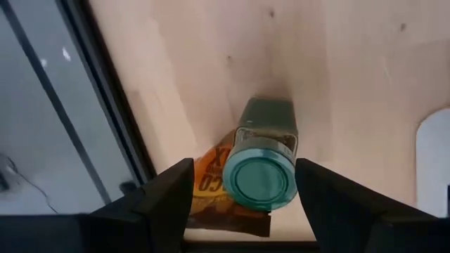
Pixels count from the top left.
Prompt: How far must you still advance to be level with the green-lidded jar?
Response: 17 mm

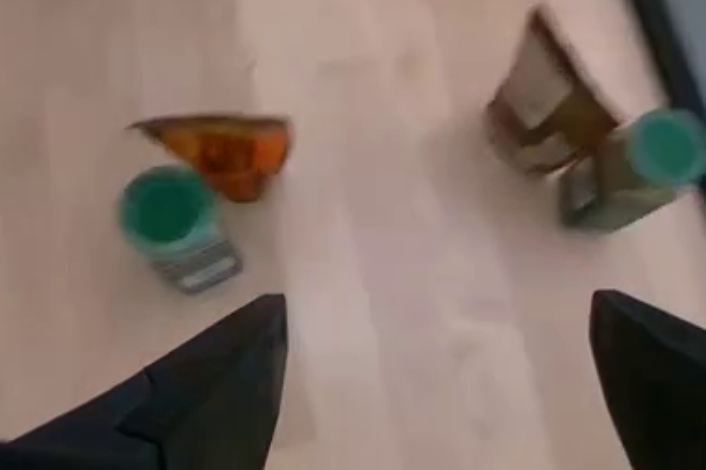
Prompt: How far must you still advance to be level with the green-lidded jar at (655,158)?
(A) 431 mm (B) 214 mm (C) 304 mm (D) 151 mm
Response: B

